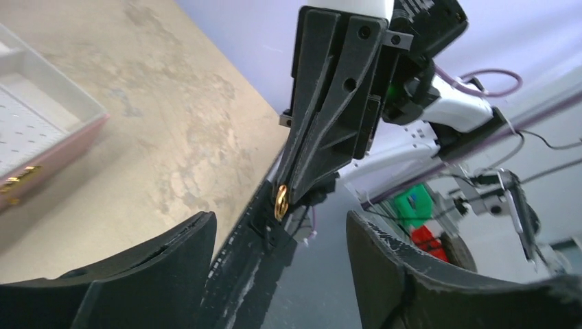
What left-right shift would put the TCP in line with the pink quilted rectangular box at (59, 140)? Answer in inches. Around 9.0 inches left.
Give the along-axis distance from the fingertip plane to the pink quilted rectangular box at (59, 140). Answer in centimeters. Around 13.7 centimeters to go.
